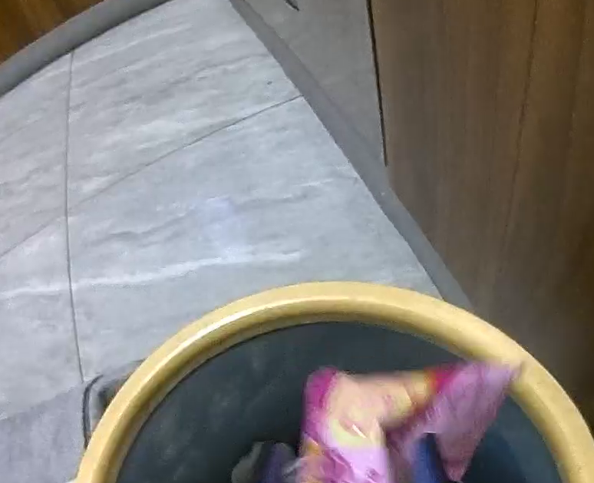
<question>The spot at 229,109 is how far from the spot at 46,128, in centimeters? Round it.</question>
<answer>49 centimeters</answer>
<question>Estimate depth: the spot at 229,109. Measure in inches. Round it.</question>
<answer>32 inches</answer>
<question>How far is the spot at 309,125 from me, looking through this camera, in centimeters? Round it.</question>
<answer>73 centimeters</answer>
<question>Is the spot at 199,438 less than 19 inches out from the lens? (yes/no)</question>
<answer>yes</answer>
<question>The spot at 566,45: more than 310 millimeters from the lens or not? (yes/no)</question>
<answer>no</answer>
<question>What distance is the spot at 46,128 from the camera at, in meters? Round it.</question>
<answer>0.96 meters</answer>
